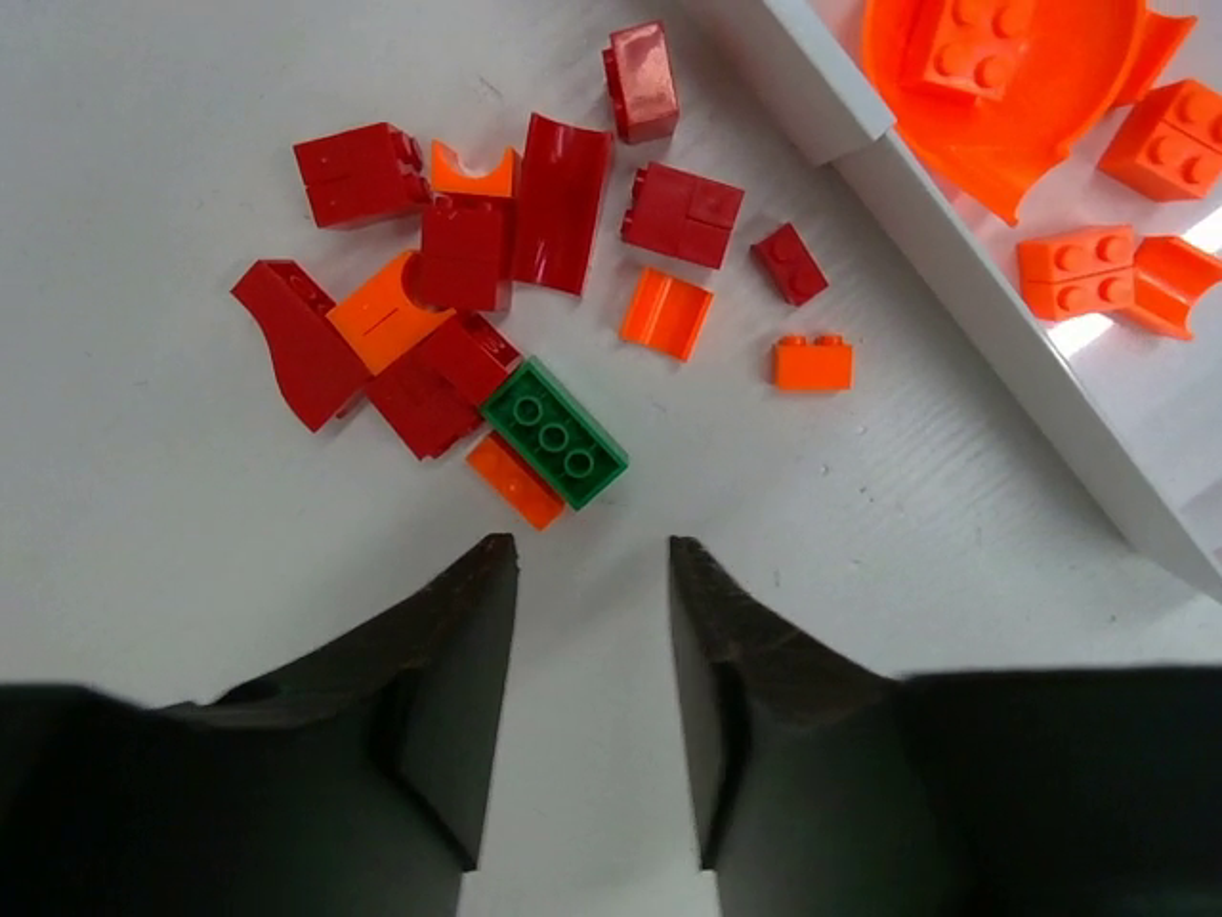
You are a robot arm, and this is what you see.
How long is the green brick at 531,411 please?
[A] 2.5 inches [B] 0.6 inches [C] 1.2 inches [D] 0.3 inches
C
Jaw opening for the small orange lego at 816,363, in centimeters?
1.1 centimeters
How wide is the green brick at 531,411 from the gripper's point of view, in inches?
0.7 inches
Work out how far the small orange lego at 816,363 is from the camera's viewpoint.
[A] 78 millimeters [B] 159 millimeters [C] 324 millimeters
B
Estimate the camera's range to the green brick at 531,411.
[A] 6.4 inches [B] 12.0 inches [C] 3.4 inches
A
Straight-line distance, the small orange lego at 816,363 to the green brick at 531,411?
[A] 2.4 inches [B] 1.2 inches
A
